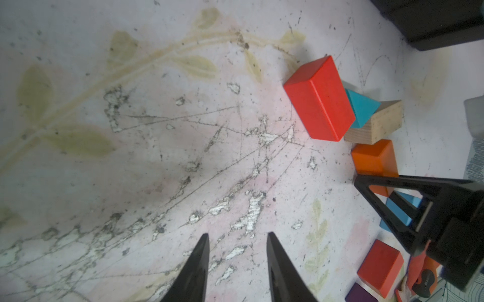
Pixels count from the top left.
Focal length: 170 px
> Move the jaws to point at the red block at pixel <315, 90>: how far each way (centimeters)?
5.6 cm to the right, 6.7 cm up
> Along the gripper's pointing direction, how far is the fingertip plane from the red block at pixel <315, 90> (centimeters)?
6.7 cm
